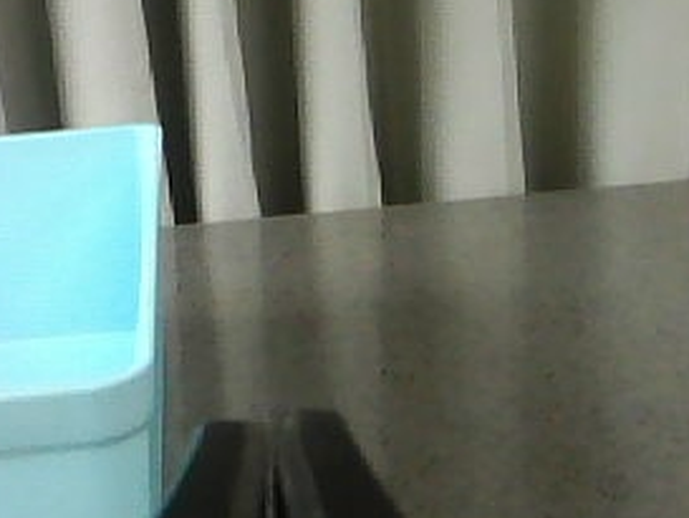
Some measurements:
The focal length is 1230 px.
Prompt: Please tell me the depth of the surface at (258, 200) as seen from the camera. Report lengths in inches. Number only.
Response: 31.6

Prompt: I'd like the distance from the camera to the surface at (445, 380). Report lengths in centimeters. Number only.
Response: 53.0

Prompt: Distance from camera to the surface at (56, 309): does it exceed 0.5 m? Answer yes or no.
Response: yes

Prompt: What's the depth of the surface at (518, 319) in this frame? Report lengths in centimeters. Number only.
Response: 59.0

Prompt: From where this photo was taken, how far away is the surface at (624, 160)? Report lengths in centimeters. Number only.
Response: 79.2

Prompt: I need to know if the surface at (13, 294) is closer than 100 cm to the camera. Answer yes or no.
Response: yes

